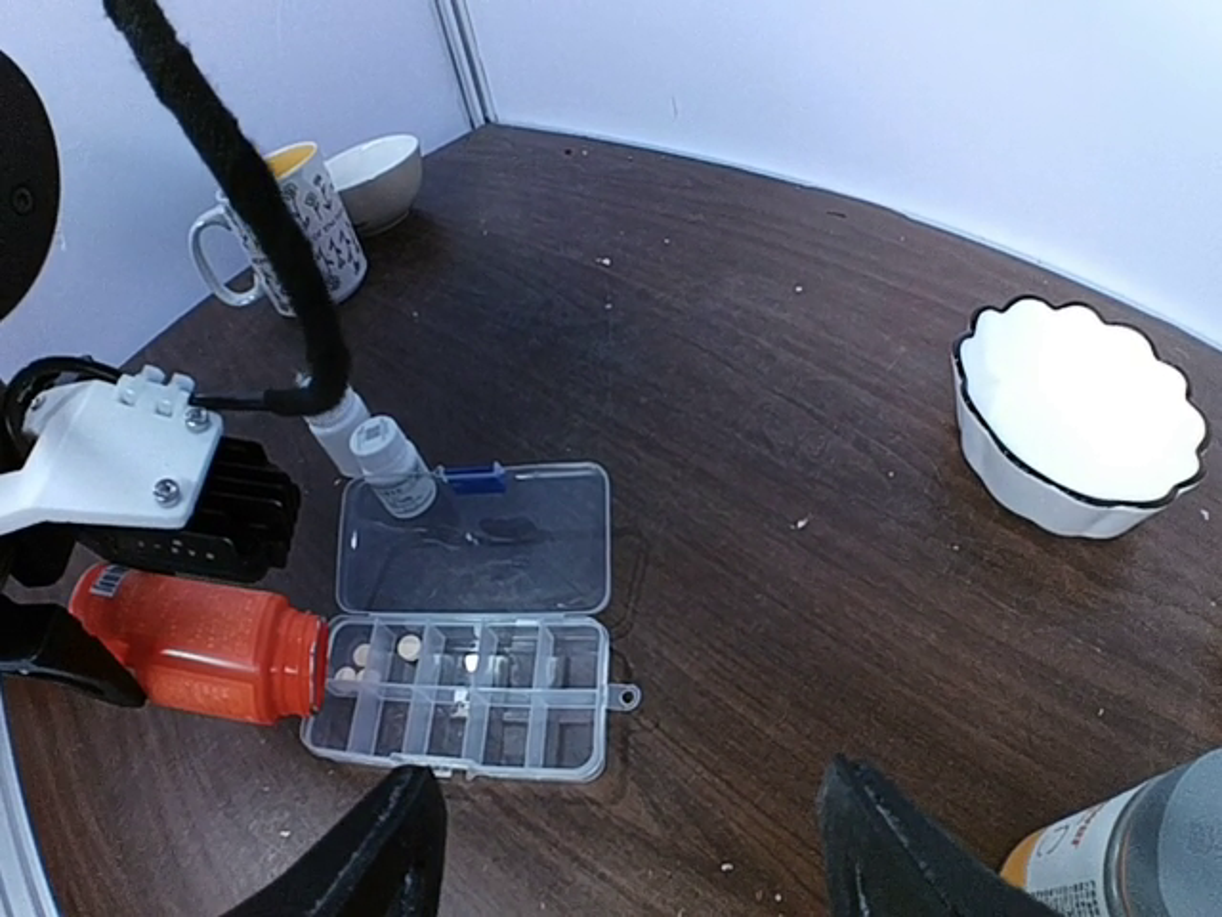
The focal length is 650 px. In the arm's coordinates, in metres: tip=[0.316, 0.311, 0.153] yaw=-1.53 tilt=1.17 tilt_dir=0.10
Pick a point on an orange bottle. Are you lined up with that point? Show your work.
Orange bottle: pixel (214, 650)
Going straight down, the gripper lands at: (689, 880)
Offset right in the picture: about -0.158 m
Offset up in the picture: about 0.058 m
Picture right, in the arm's axes = (cos(yaw), sin(yaw)) = (cos(-1.53), sin(-1.53)) = (0.041, -0.999)
Picture up, in the arm's axes = (-sin(yaw), cos(yaw)) = (0.999, 0.041)
Move = offset right * picture right + offset up * picture up = -0.158 * (0.041, -0.999) + 0.058 * (0.999, 0.041) = (0.051, 0.160) m
Target = tip + move = (0.316, 0.311) + (0.051, 0.160) = (0.367, 0.471) m
Length of the move = sqrt(0.051^2 + 0.160^2) = 0.168 m
Lined up (within 0.02 m)? 0.168 >= 0.02, so no
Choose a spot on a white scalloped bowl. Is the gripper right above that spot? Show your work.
White scalloped bowl: pixel (1083, 430)
Going straight down, the gripper lands at: (689, 880)
Offset right in the picture: about 0.225 m
Offset up in the picture: about 0.177 m
Picture right, in the arm's axes = (cos(yaw), sin(yaw)) = (cos(-1.53), sin(-1.53)) = (0.041, -0.999)
Picture up, in the arm's axes = (-sin(yaw), cos(yaw)) = (0.999, 0.041)
Move = offset right * picture right + offset up * picture up = 0.225 * (0.041, -0.999) + 0.177 * (0.999, 0.041) = (0.186, -0.218) m
Target = tip + move = (0.316, 0.311) + (0.186, -0.218) = (0.502, 0.093) m
Length of the move = sqrt(0.186^2 + (-0.218)^2) = 0.287 m
Lined up (within 0.02 m)? 0.287 >= 0.02, so no
